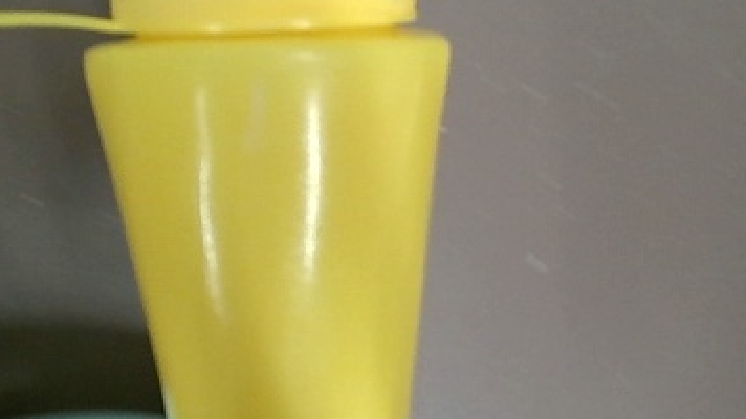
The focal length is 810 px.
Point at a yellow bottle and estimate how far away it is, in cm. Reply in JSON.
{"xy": [267, 107], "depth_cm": 8.7}
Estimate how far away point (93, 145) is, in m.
0.21
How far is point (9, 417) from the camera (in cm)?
24.1
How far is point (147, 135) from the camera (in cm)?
9.1
